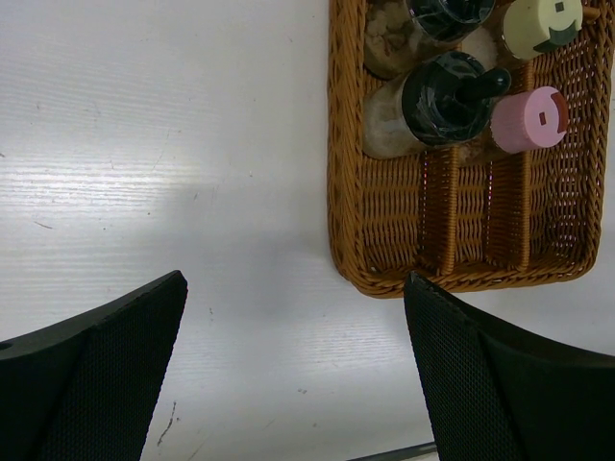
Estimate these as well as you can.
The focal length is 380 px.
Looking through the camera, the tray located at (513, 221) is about 37.2 centimetres away.
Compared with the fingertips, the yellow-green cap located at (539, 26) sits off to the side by 17.9 centimetres right.
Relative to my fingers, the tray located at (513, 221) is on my right.
